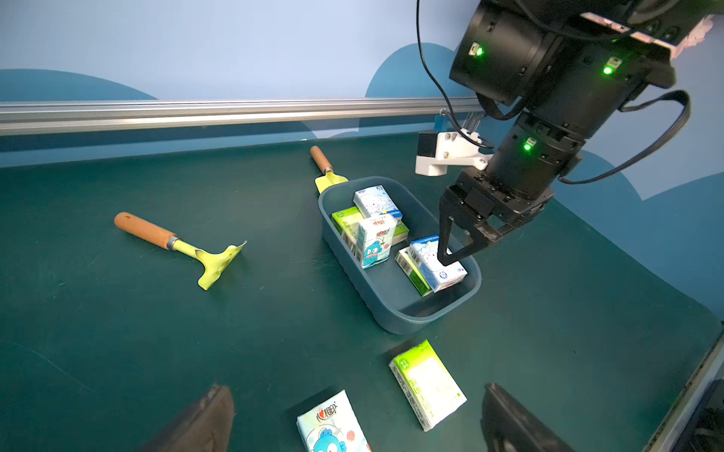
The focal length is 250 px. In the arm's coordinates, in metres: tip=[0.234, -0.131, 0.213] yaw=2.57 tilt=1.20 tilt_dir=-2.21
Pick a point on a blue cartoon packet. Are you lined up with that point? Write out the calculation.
Blue cartoon packet: at (328, 426)
Spot straight below the gripper: (321, 441)
Error right in the image ≈ 0.005 m
Error up in the image ≈ 0.011 m
Image right, in the arm's axes = (cos(yaw), sin(yaw)) = (cos(2.57), sin(2.57)) = (-0.841, 0.541)
Image up, in the arm's axes = (-sin(yaw), cos(yaw)) = (-0.541, -0.841)
Move = error right * image right + error up * image up = 0.005 * (-0.841, 0.541) + 0.011 * (-0.541, -0.841) = (-0.010, -0.007) m
Goal = tip + move = (0.234, -0.131) + (-0.010, -0.007) = (0.224, -0.138) m
Length of the move = sqrt((-0.010)^2 + (-0.007)^2) = 0.012 m
Lined up (within 0.02 m)? 0.012 < 0.02, so yes
